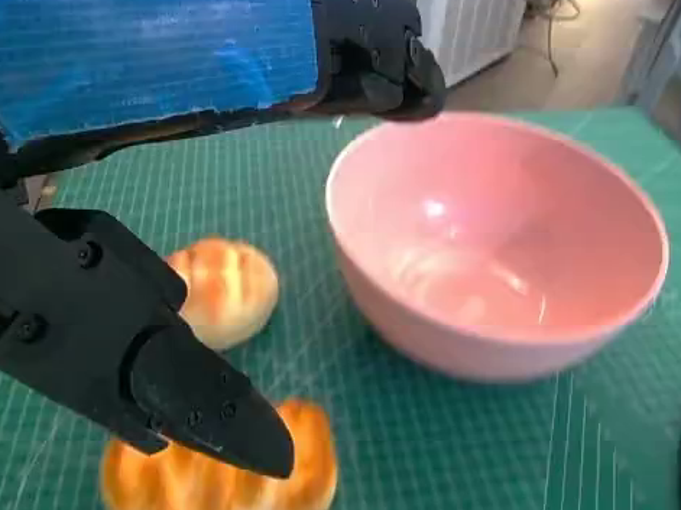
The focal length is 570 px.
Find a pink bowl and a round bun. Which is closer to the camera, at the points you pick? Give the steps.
Pink bowl: at (498, 247), depth ~ 41.5 cm
Round bun: at (223, 289), depth ~ 34.3 cm
Comparison: 34.3 < 41.5
Closer: round bun
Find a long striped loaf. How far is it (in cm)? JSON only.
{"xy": [217, 478], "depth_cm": 25.7}
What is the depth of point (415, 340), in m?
0.290
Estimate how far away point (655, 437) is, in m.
0.323
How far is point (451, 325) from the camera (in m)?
0.261
